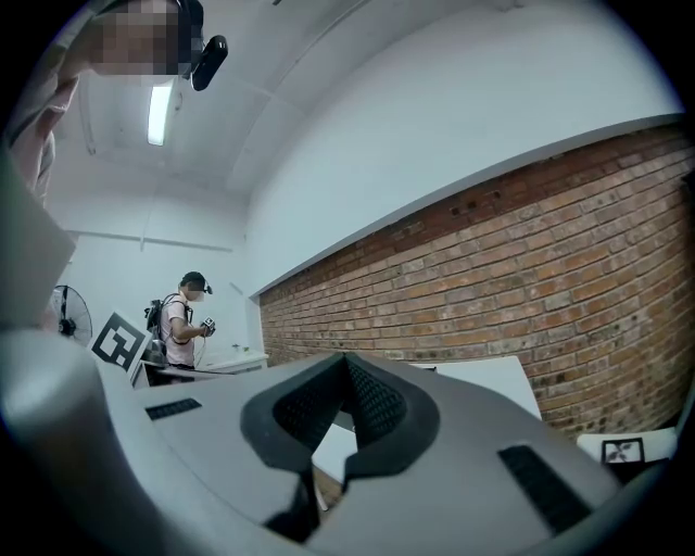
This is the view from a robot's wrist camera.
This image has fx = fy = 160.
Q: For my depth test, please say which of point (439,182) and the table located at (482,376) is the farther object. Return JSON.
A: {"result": "point (439,182)"}
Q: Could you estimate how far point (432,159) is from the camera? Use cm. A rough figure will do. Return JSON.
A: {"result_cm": 54}
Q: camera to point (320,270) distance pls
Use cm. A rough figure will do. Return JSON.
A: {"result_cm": 118}
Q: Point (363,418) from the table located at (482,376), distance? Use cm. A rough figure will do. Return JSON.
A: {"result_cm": 57}
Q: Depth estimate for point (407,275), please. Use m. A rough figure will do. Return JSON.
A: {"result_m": 0.75}
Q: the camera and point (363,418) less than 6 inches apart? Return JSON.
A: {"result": true}
